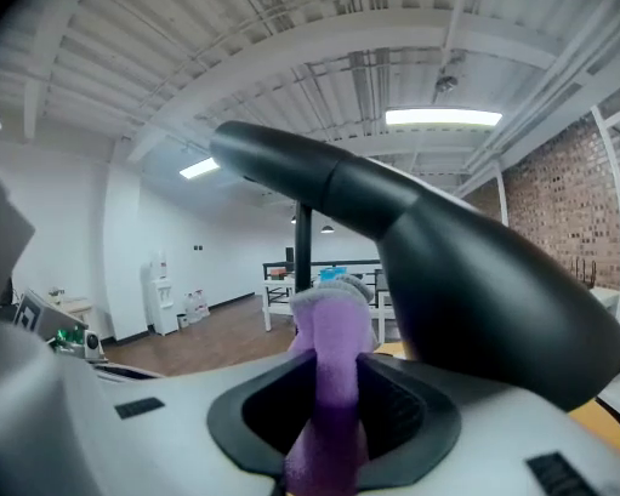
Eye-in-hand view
Question: Say the depth of the cloth at (333, 378). Measure in m. Leave out the unit.
Answer: 0.08

Question: How far does the camera sit from the surface at (262, 215) in m? Leave out the unit.
Answer: 5.52

Question: Please compute the straight-line distance between the surface at (262, 215) and the cloth at (333, 378). Measure in m. Leave out the unit.
Answer: 5.73

Question: Estimate how far from the lens the surface at (479, 193) is. Measure in m. Leave out the unit.
Answer: 2.60

Question: If I'm looking through this camera, how far away is the surface at (326, 110) in m? Leave out the unit.
Answer: 2.09

